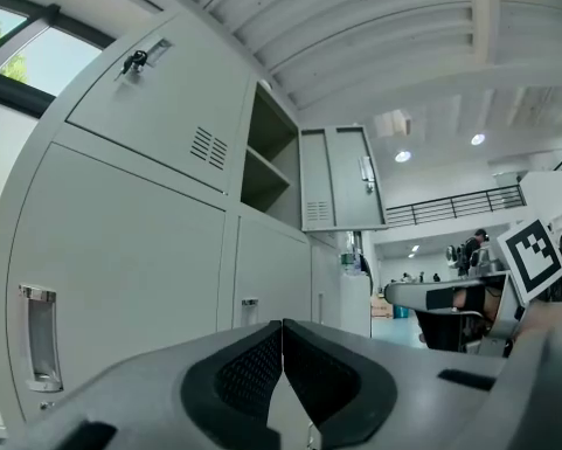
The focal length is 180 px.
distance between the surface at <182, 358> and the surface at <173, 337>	17.3 cm
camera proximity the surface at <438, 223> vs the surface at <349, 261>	The surface at <349, 261>
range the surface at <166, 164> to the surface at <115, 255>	13.9 cm
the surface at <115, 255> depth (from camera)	14.6 cm
